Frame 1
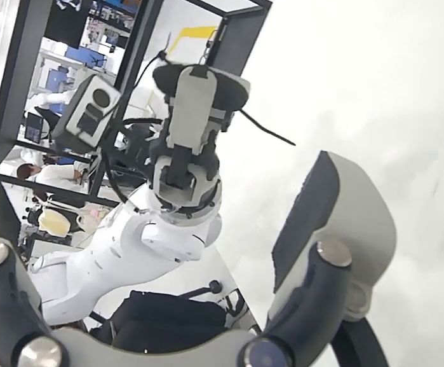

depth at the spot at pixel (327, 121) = 38.3 cm
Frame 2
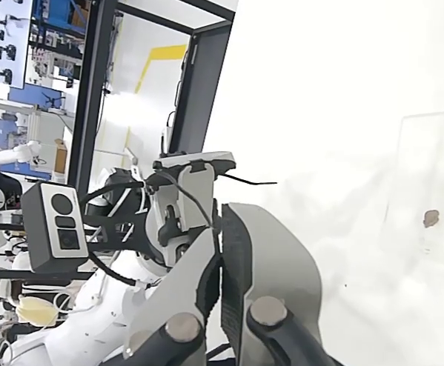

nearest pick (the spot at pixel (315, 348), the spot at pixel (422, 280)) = the spot at pixel (315, 348)
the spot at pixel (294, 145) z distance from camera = 40.9 cm
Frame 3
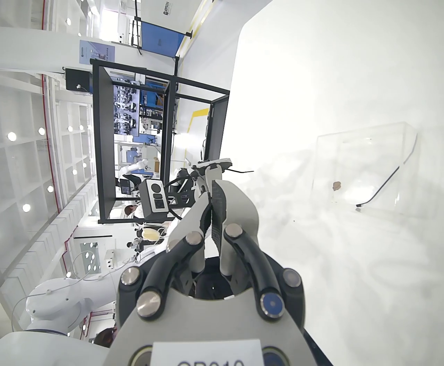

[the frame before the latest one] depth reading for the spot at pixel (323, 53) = 38.8 cm
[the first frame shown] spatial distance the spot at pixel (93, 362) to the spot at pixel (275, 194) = 38.6 cm
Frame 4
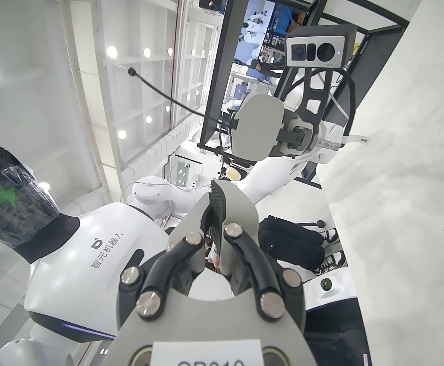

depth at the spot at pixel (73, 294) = 26.1 cm
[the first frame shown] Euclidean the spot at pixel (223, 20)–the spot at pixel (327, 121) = 91.4 cm
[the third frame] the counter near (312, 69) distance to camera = 27.5 cm
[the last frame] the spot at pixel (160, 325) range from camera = 5.4 cm
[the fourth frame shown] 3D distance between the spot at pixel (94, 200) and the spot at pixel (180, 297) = 412.9 cm
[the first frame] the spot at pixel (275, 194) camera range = 43.6 cm
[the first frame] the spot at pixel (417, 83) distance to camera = 29.9 cm
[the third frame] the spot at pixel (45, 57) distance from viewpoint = 266.8 cm
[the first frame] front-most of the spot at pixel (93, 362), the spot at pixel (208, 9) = the spot at pixel (93, 362)
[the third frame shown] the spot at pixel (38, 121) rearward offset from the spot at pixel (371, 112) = 325.2 cm
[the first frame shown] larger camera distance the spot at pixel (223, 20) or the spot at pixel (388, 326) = the spot at pixel (223, 20)
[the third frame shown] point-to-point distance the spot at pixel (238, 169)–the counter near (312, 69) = 29.2 cm
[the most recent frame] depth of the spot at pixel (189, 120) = 539.6 cm
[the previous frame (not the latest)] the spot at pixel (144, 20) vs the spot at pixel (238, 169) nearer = the spot at pixel (238, 169)
